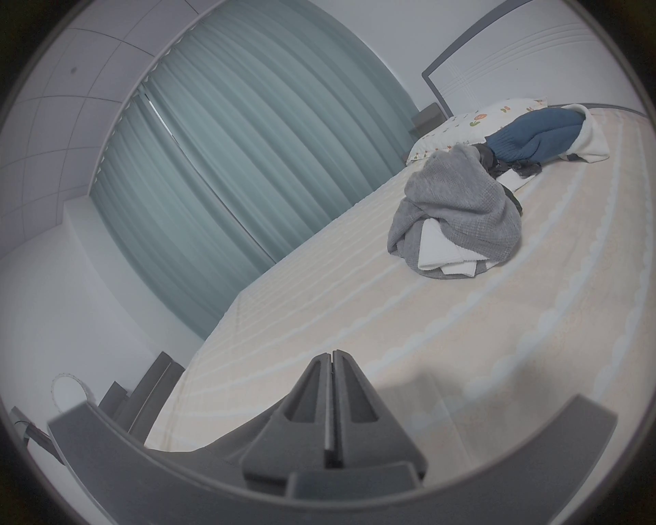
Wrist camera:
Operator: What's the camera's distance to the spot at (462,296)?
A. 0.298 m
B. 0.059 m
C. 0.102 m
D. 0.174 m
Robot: D
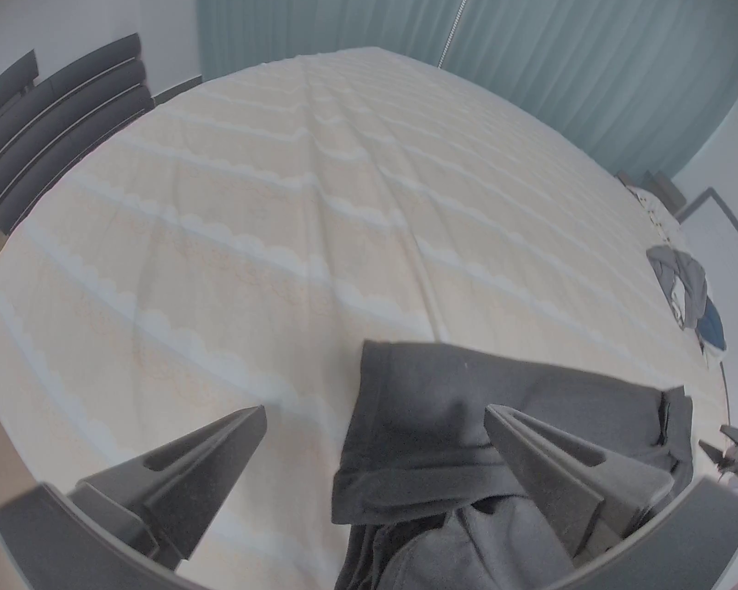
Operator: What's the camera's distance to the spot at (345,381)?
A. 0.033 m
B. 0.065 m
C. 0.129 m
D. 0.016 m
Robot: C
